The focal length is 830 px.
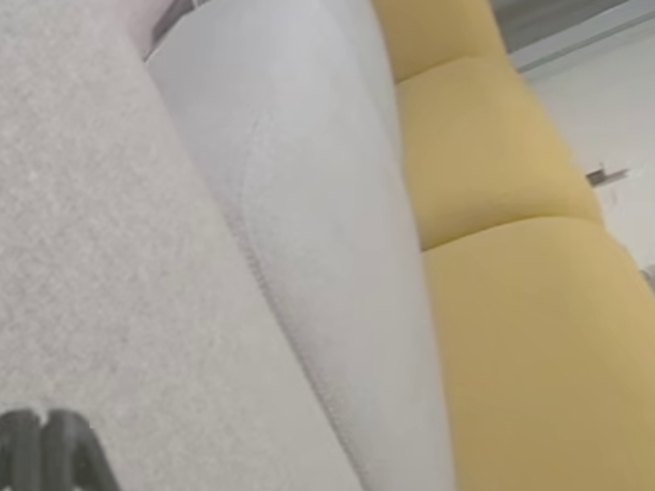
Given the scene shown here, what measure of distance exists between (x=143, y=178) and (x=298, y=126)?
0.590m

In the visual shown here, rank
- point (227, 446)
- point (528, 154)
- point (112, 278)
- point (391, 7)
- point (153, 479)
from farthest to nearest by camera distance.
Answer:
point (391, 7) → point (528, 154) → point (227, 446) → point (112, 278) → point (153, 479)

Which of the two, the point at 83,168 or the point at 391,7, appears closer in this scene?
the point at 83,168

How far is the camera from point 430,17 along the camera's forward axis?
2857mm

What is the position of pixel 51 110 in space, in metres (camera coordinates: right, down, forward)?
(-0.085, -0.045, 0.262)

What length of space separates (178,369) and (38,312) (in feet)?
0.261

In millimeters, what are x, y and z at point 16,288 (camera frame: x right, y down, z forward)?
(-77, 9, 203)

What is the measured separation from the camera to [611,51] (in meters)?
3.365

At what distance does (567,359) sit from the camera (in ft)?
4.370

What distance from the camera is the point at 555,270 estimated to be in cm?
157.7

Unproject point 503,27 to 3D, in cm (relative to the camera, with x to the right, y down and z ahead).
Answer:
(63.7, -83.3, 378.8)

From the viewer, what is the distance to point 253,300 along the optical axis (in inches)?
16.19

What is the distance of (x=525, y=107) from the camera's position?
2.347 m

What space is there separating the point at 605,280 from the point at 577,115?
1.540 metres

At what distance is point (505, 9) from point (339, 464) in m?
3.522

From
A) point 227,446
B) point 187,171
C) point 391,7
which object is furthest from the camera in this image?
point 391,7

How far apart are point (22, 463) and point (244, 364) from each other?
0.885 feet

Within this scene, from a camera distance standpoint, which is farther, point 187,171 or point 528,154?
point 528,154

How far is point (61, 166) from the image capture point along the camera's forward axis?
0.253 m

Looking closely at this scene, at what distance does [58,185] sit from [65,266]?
0.029 metres

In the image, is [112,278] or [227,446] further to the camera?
[227,446]

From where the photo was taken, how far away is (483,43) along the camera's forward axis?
2920 millimetres

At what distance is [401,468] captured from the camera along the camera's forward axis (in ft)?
2.571
